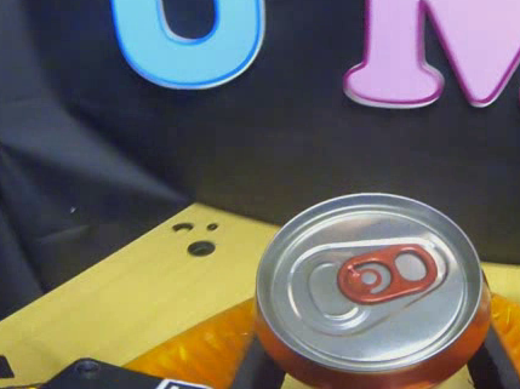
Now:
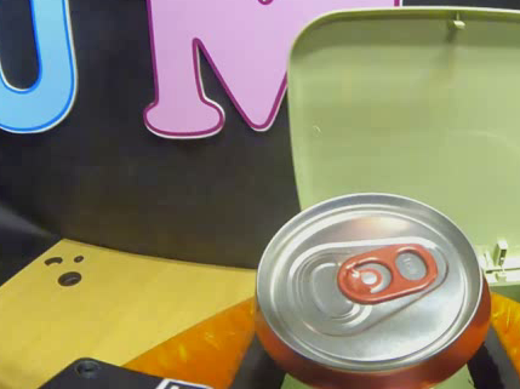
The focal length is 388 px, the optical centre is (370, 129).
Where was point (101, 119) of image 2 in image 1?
[281, 80]
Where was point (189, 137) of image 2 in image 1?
[395, 106]
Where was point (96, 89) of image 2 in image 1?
[281, 46]
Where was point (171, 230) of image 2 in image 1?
hidden
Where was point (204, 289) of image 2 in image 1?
hidden
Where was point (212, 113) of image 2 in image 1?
[429, 82]
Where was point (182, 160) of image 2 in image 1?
[375, 130]
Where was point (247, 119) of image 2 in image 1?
[468, 92]
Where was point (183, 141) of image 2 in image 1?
[386, 109]
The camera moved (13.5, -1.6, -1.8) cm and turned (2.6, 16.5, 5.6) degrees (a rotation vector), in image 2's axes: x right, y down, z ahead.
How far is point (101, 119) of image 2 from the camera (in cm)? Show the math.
Match in image 1: (281, 80)
Lens distortion: too large to triangulate
Depth by eye: about 45.6 cm
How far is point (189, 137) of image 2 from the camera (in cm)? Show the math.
Match in image 1: (395, 106)
Lens distortion: too large to triangulate
Depth by eye: about 46.8 cm
